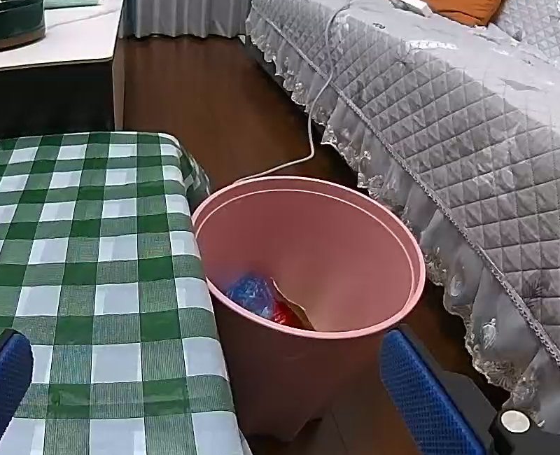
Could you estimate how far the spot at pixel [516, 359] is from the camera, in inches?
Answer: Approx. 21.3 in
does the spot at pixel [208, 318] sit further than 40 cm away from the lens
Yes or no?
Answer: No
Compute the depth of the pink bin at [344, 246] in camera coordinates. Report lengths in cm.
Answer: Approx. 55.1 cm
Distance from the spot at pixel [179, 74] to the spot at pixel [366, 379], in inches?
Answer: Approx. 58.1 in
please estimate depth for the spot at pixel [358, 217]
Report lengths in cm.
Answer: Approx. 52.9 cm
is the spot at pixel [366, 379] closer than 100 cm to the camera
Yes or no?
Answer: Yes
